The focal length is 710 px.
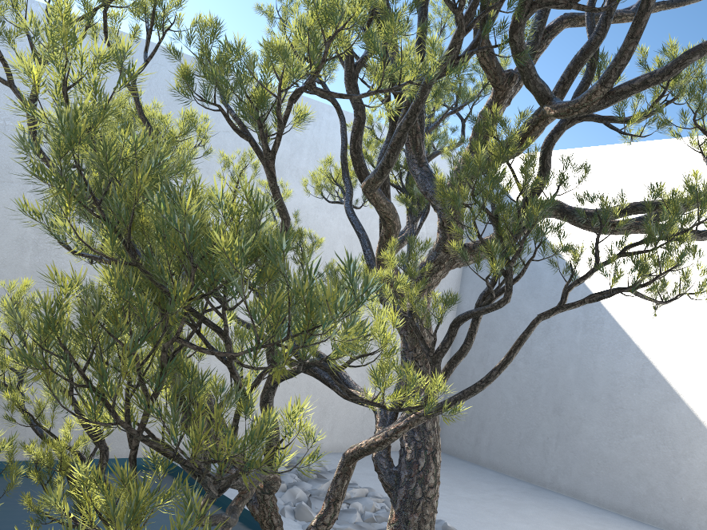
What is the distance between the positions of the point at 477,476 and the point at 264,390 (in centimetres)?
456

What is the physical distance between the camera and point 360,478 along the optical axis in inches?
198

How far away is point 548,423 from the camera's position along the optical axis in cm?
561

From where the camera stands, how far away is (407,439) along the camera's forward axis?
232 cm

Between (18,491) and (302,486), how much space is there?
1686 mm

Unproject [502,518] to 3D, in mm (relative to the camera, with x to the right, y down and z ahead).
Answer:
(973, 1648, 4479)

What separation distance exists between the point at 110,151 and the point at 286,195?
86.9 inches

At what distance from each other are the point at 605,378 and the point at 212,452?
5.01 m

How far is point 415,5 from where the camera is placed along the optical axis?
1821mm

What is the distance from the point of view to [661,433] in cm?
488

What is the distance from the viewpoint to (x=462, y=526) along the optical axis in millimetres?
4180

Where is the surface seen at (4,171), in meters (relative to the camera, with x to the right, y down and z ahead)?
(-2.05, -0.55, 4.20)

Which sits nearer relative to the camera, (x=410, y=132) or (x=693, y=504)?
(x=410, y=132)

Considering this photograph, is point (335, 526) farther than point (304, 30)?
Yes

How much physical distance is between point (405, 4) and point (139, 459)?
3.87 meters

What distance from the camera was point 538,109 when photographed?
6.16ft

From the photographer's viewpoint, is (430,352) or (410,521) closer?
(430,352)

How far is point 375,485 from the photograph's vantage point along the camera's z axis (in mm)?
4876

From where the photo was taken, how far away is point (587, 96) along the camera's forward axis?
157 cm

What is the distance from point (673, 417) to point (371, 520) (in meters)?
2.30

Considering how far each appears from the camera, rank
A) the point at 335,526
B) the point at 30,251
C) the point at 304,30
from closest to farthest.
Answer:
the point at 304,30 → the point at 335,526 → the point at 30,251

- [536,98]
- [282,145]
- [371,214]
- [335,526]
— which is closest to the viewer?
[536,98]

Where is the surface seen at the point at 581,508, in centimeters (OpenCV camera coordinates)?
(166, 178, 502)
